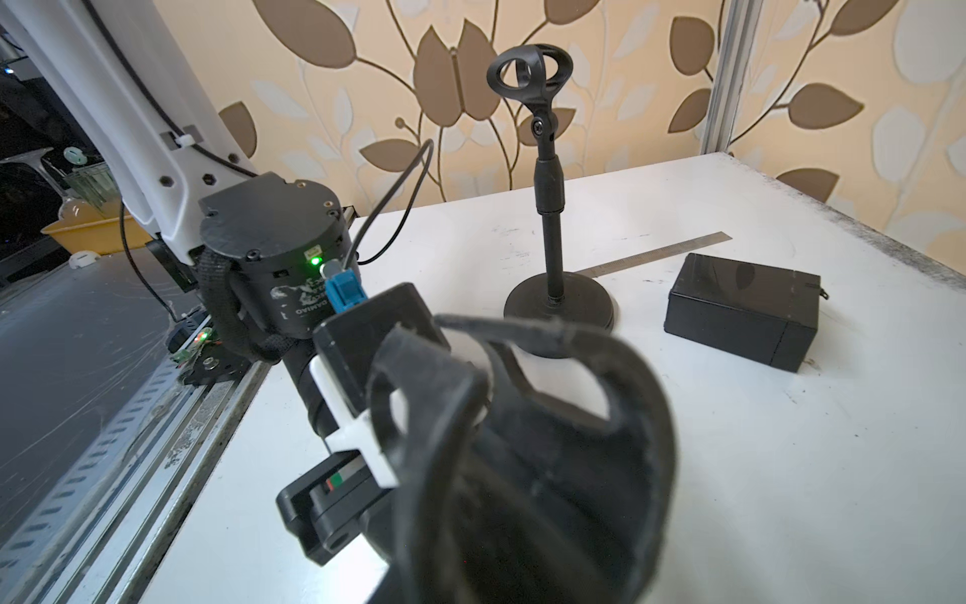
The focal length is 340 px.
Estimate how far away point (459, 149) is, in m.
0.643
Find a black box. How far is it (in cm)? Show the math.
Position in the image: (742, 309)
Endpoints: (733, 354), (754, 263)
Size in the image = sqrt((754 - 733)**2 + (354 - 263)**2) = 93 px
True size ~ 8.0 cm
Distance from the camera = focal length * true size / size in the image = 340 * 8.0 / 93 = 29.2 cm
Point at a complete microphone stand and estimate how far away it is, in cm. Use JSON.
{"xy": [554, 235], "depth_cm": 31.0}
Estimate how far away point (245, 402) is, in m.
0.346
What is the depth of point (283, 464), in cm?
28.0
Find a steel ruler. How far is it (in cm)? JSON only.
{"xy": [652, 256], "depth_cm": 41.2}
